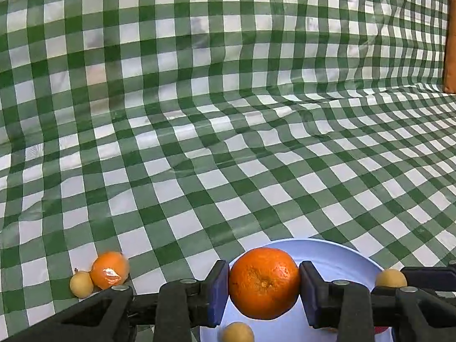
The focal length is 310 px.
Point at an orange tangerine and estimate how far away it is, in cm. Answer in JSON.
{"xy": [264, 283], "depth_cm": 12.7}
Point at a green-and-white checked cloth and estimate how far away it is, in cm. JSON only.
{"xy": [232, 101], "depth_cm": 56.1}
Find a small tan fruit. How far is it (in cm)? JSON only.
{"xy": [80, 283], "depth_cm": 24.9}
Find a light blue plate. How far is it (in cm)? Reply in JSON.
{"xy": [341, 261], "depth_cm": 31.9}
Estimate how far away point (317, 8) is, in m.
0.57
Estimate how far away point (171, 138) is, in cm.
45.3
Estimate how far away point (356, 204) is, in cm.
41.8
